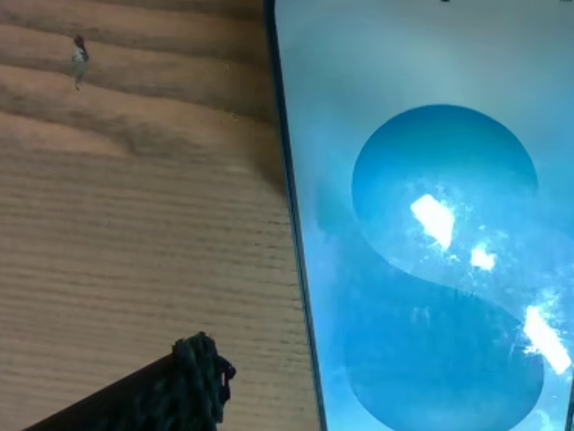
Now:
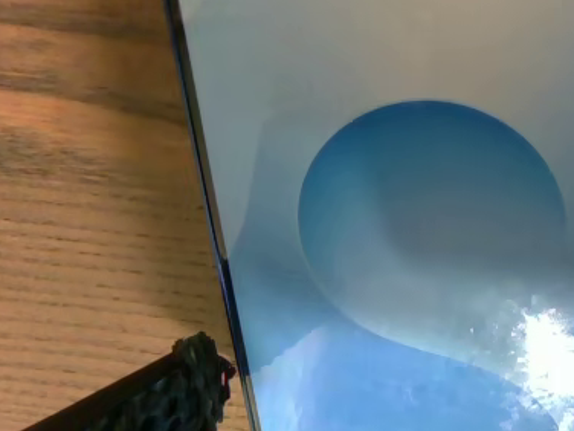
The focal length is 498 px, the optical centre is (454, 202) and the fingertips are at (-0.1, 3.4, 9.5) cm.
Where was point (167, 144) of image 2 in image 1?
[256, 135]
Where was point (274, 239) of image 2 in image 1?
[334, 201]
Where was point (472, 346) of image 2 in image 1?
[473, 281]
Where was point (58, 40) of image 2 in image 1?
[184, 61]
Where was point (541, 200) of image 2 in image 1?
[521, 174]
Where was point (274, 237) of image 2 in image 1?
[334, 200]
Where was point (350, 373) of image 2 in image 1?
[383, 300]
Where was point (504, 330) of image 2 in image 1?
[496, 269]
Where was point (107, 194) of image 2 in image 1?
[210, 171]
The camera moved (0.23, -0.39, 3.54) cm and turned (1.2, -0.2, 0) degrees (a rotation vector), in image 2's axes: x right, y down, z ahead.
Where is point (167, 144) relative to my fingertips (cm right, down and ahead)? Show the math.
Same point in image 1: (256, 135)
Lens distortion: small
With the camera's turn undone = (256, 135) rotated by (-1.2, 0.2, 0) degrees = (259, 146)
Parallax in x = 259 - 167 = 92 px
Pixels from centre = 259 - 454 = -195 px
Depth = (focal length · move right - pixels from centre · move ahead) / parallax = (498 · 0.23 - (-195) · 3.54) / 92 = (114.54 - (-690.3)) / 92 = 804.84 / 92 = 8.7 cm
Right of the camera = (x - centre x) · depth / focal length = (167 - 454) · 8.7 / 498 = -5.0 cm
Down from the camera = (y - centre y) · depth / focal length = (144 - 202) · 8.7 / 498 = -1.0 cm
From the fingertips = (right, down, depth) - fingertips = (-5.0, -1.0, 8.7) - (-0.1, 3.4, 9.5) = (-4.9, -4.4, -0.8) cm
Between the fingers? no
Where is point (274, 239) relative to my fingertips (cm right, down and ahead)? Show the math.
Same point in image 1: (334, 201)
Lens distortion: small
With the camera's turn undone = (334, 201) rotated by (-1.2, 0.2, 0) degrees = (336, 211)
Parallax in x = 336 - 274 = 62 px
Pixels from centre = 336 - 454 = -118 px
Depth = (focal length · move right - pixels from centre · move ahead) / parallax = (498 · 0.23 - (-118) · 3.54) / 62 = (114.54 - (-417.72)) / 62 = 532.26 / 62 = 8.6 cm
Right of the camera = (x - centre x) · depth / focal length = (274 - 454) · 8.6 / 498 = -3.1 cm
Down from the camera = (y - centre y) · depth / focal length = (239 - 202) · 8.6 / 498 = 0.6 cm
From the fingertips = (right, down, depth) - fingertips = (-3.1, 0.6, 8.6) - (-0.1, 3.4, 9.5) = (-3.0, -2.8, -0.9) cm
Between the fingers? no
